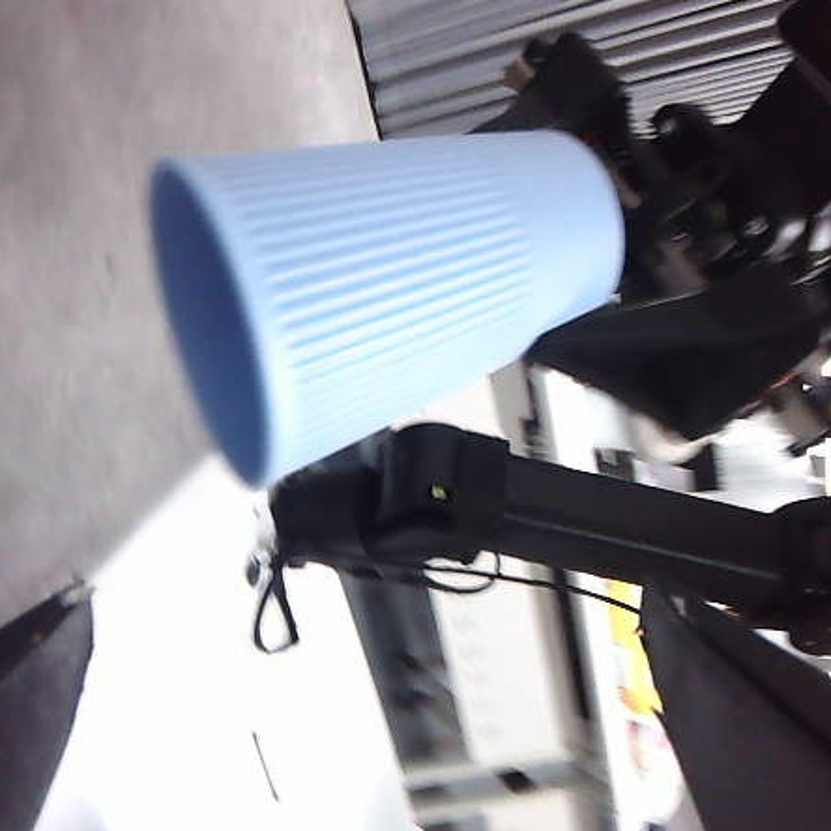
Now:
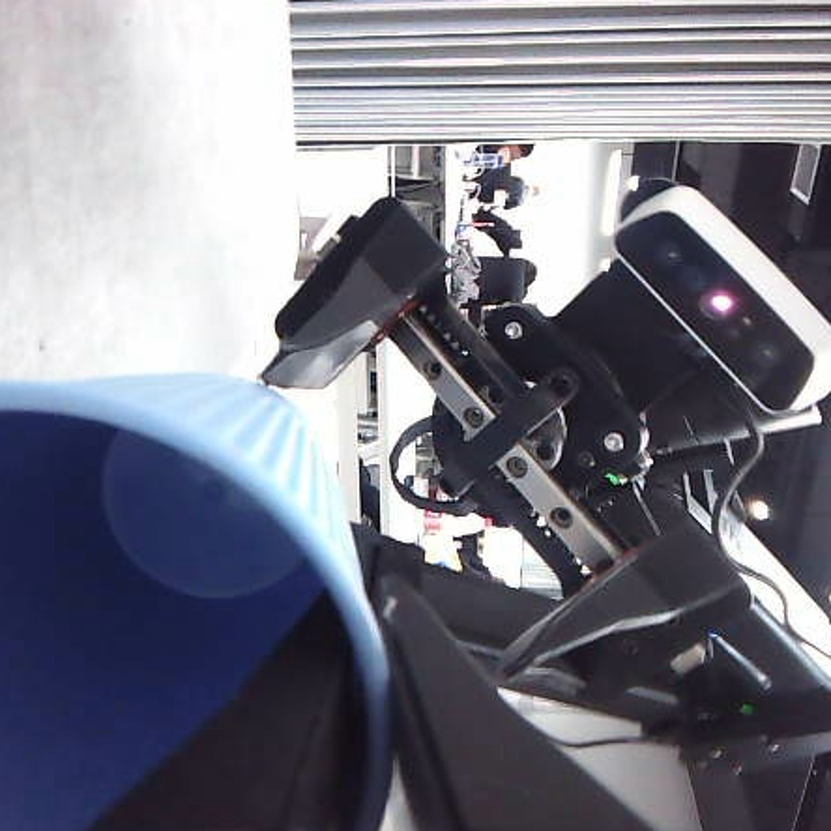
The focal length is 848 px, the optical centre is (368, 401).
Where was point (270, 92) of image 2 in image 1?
[334, 80]
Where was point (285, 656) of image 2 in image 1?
on the gripper
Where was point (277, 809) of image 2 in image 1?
on the gripper
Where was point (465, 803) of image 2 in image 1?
on the gripper
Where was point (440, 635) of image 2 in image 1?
on the gripper
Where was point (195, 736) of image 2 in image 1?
on the gripper
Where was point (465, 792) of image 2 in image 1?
on the gripper
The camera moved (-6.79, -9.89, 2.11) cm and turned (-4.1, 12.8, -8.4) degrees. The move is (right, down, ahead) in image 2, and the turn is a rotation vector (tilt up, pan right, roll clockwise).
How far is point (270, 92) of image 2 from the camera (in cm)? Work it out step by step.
In image 1: (334, 80)
Lens distortion: small
Without the rotation = (334, 80) rotated by (4.1, -12.8, 8.4) degrees = (192, -18)
Shift in y = -18 - 92 = -110 px
Pixels from centre = -18 - 401 = -419 px
Depth = (focal length * move down - pixels from centre * move ahead) / shift = (848 * (-9.89) - (-419) * 2.11) / (-110) = (-8386.72 - (-884.09)) / (-110) = -7502.63 / (-110) = 68.2 cm
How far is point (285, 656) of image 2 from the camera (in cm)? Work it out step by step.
In image 1: it moves with the camera, so can't triangulate
Depth ≈ 9.8 cm
